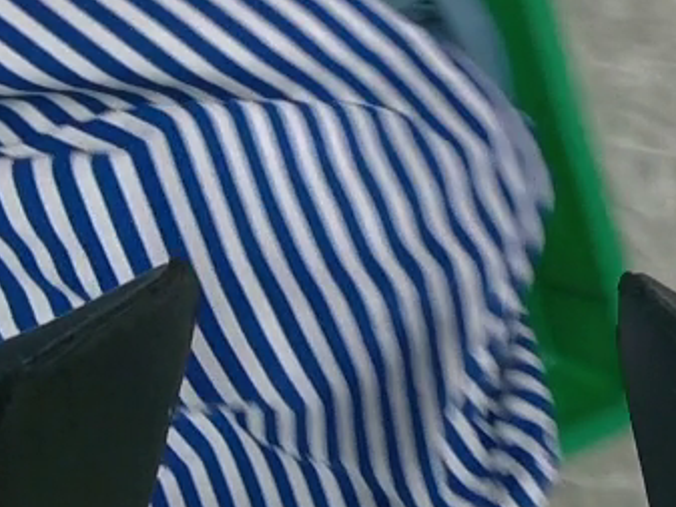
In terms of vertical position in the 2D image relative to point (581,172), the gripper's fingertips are further down.
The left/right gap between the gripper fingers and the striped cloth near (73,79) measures 9.0 cm to the left.
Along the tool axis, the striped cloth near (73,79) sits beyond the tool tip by 7.2 cm.
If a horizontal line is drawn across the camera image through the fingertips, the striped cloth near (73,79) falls above it.
